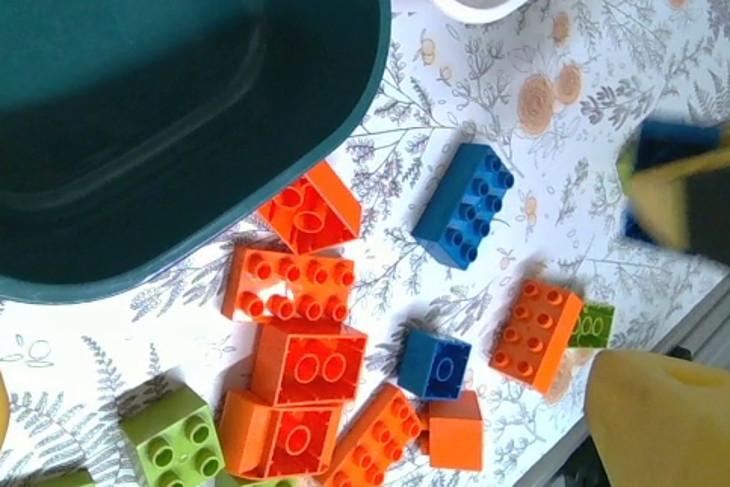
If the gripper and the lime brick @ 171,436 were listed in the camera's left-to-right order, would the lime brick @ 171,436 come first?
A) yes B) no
A
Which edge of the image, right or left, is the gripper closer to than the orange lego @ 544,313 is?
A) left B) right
A
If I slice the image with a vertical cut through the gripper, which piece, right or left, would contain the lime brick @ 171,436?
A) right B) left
B
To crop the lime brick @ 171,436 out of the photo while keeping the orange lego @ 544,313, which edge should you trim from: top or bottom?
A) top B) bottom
B
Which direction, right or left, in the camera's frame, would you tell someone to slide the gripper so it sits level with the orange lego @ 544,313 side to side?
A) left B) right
B
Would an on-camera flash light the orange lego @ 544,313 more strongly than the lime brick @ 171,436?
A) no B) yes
A
